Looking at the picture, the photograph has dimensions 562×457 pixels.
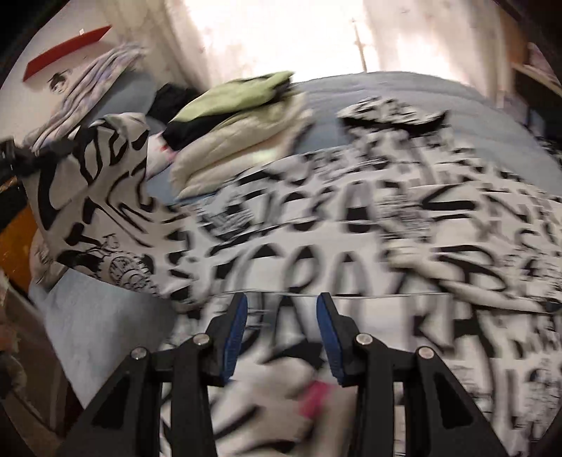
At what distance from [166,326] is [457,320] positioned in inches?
13.79

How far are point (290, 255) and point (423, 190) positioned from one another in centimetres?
22.0

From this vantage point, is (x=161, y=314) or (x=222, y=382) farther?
(x=161, y=314)

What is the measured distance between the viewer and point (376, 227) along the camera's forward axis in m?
0.26

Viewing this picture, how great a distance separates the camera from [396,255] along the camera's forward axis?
225 mm

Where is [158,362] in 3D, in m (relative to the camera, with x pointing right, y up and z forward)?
(-0.048, -0.048, 0.065)

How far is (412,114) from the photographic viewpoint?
0.40m

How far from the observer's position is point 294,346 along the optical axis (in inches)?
7.51

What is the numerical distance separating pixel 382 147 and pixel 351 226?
187mm

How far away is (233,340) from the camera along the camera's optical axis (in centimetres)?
8.4

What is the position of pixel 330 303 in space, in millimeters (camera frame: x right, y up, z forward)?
(24, -31, 103)

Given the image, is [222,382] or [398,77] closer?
[222,382]

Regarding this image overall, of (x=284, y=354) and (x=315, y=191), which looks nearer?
(x=284, y=354)

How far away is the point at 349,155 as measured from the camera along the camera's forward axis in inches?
13.86

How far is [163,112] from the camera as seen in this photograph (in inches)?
35.27

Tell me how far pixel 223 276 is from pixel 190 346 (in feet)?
0.62

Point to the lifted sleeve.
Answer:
[88,183]

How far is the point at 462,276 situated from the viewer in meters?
0.17
